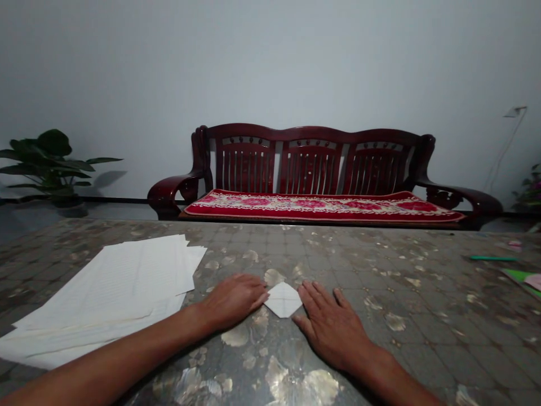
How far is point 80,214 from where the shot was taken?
5.499ft

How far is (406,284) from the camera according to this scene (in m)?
0.420

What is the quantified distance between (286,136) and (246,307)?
4.238ft

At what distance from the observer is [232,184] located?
1439 mm

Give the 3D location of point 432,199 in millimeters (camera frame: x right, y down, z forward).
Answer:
(1166, -33, 1251)

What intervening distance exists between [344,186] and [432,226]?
0.649 metres

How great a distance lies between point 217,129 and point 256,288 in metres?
1.385

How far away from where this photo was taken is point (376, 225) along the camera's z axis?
909 millimetres

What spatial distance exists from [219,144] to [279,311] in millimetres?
1366

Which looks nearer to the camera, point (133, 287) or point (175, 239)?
point (133, 287)

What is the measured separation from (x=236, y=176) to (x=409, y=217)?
119.7cm

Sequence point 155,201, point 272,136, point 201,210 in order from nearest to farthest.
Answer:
point 155,201, point 201,210, point 272,136

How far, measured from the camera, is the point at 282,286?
0.396 m

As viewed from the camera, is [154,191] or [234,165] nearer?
[154,191]

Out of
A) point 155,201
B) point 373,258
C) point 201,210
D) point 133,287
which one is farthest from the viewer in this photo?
point 201,210

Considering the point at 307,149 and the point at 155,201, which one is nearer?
the point at 155,201

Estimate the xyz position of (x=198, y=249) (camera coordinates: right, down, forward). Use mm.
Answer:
(-205, 174, 512)

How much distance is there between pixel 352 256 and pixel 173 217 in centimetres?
86.6

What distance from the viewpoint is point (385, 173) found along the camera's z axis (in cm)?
138.3

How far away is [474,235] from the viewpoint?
643mm

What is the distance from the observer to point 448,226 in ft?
3.071

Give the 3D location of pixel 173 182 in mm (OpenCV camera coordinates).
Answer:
(-541, -150, 1000)

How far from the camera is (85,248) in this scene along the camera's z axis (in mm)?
521
